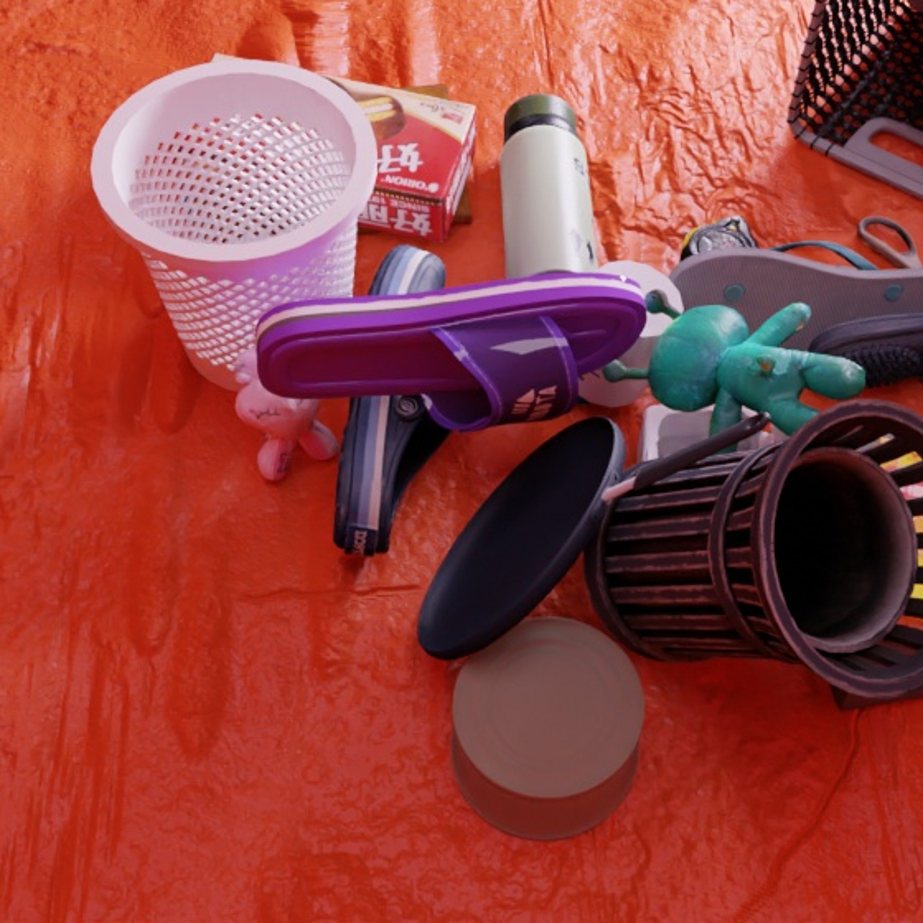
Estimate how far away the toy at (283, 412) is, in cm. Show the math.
Opposite edges: (238, 357), (287, 472)
True span across the view: about 9.2 cm
Span in the image = sqrt((287 - 238)^2 + (472 - 357)^2) = 125 px
Focal length: about 1510 px
Depth = focal length * true span / span in the image = 1510 * 9.2 / 125 = 111.1 cm
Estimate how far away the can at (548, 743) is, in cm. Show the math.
Opposite edges: (547, 617), (547, 840)
True span across the view: about 14.7 cm
Span in the image = 840 - 617 = 223 px
Depth = focal length * true span / span in the image = 1510 * 14.7 / 223 = 99.5 cm
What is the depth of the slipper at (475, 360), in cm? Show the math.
Opposite edges: (255, 373), (643, 328)
True span across the view: about 26.6 cm
Span in the image = sqrt((643 - 255)^2 + (373 - 328)^2) = 391 px
Depth = focal length * true span / span in the image = 1510 * 26.6 / 391 = 102.7 cm
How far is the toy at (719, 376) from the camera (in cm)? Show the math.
Opposite edges: (604, 376), (863, 368)
True span across the view: about 18.1 cm
Span in the image = sqrt((863 - 604)^2 + (376 - 368)^2) = 259 px
Depth = focal length * true span / span in the image = 1510 * 18.1 / 259 = 105.5 cm
